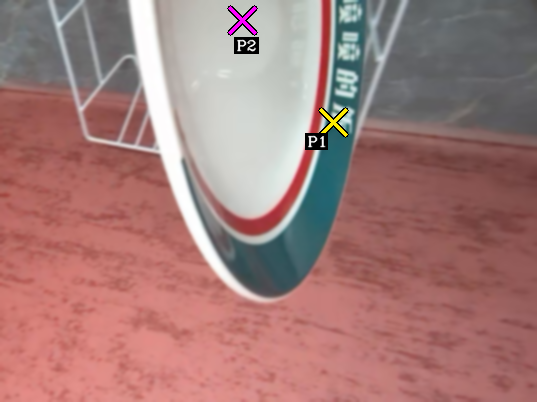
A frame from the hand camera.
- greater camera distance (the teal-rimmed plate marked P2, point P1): point P1
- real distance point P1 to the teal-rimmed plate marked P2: 8.7 centimeters
